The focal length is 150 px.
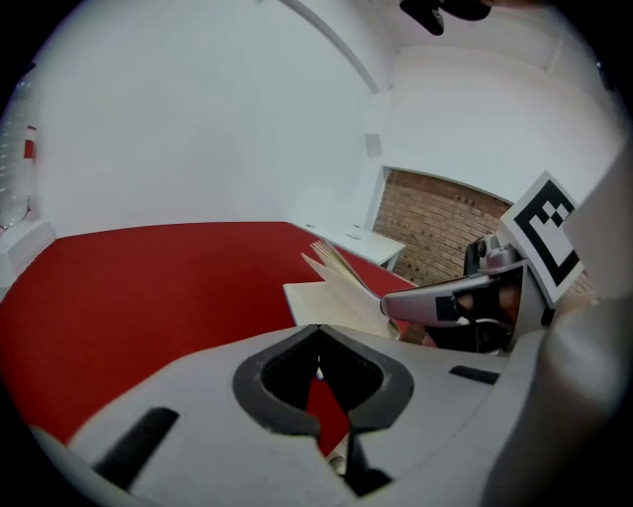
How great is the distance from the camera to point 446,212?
1.109m

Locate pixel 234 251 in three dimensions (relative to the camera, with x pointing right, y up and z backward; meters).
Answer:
(-0.252, 0.007, -0.422)

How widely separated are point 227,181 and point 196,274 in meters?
0.498

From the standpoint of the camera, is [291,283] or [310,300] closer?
[310,300]

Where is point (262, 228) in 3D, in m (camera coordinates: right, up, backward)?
(-0.266, 0.122, -0.691)

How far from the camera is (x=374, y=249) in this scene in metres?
0.817

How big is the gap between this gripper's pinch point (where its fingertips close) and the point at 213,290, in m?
0.259

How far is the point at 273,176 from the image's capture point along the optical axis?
0.735m

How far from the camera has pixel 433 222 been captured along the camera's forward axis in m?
1.202

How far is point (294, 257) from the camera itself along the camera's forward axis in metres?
0.477

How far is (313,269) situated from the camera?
43.6cm

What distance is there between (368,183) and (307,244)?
1.111 m

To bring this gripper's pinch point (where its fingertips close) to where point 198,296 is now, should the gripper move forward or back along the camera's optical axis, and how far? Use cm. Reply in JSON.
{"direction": "forward", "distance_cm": 11.8}

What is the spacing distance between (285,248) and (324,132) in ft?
2.806

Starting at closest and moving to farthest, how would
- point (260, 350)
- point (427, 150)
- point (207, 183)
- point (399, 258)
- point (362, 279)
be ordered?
point (260, 350) < point (362, 279) < point (207, 183) < point (427, 150) < point (399, 258)

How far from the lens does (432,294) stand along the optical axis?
3.86 inches

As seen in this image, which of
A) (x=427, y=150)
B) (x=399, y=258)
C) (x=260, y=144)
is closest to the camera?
(x=260, y=144)

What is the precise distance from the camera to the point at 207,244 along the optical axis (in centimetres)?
41.3

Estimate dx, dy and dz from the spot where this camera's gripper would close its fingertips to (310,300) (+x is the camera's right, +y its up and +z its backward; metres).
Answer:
(-0.023, -0.042, -0.184)

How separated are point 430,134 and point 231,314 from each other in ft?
5.968

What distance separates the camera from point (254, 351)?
0.064 metres

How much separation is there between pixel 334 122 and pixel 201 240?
1.098 m

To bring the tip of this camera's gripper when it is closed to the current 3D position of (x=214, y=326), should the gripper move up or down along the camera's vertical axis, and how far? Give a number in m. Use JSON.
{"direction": "down", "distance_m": 0.059}

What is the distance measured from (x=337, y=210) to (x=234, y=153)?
920 millimetres

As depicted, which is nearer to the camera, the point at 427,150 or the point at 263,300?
the point at 263,300

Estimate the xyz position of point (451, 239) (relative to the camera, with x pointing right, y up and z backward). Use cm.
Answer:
(124.5, 13.3, -111.0)
